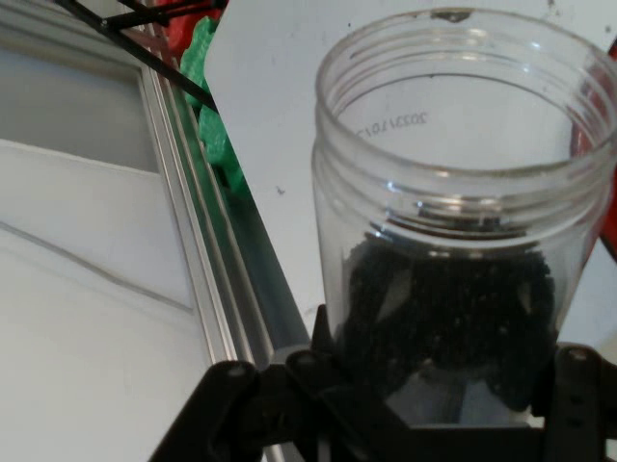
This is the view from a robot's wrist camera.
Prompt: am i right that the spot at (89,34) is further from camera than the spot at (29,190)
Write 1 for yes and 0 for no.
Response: 1

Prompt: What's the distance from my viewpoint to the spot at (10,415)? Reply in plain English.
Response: Its depth is about 52.4 cm.

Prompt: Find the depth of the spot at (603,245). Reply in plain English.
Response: Close to 29.1 cm.

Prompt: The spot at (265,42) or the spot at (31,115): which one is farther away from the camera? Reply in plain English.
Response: That would be the spot at (31,115).

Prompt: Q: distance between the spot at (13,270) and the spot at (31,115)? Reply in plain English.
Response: About 28.8 cm apart.

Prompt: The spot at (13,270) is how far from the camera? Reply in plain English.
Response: It's about 63.6 cm away.

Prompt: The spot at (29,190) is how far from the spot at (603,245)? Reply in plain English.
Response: Around 65.9 cm, point to point.

